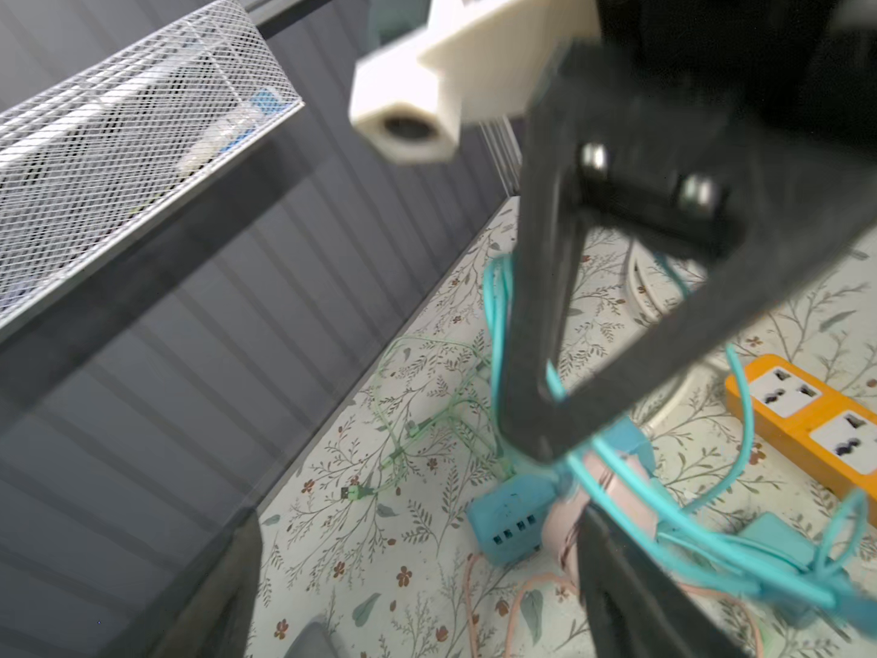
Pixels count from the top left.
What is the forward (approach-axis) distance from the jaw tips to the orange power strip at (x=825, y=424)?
15.3 cm.
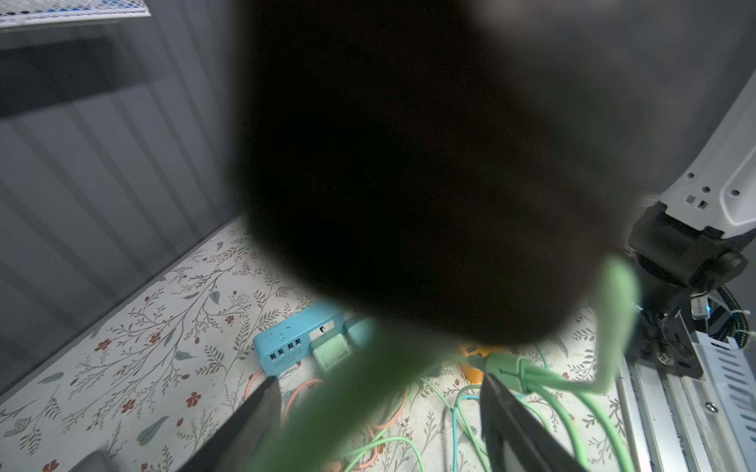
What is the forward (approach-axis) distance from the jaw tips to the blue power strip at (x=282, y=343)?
16.6 cm.
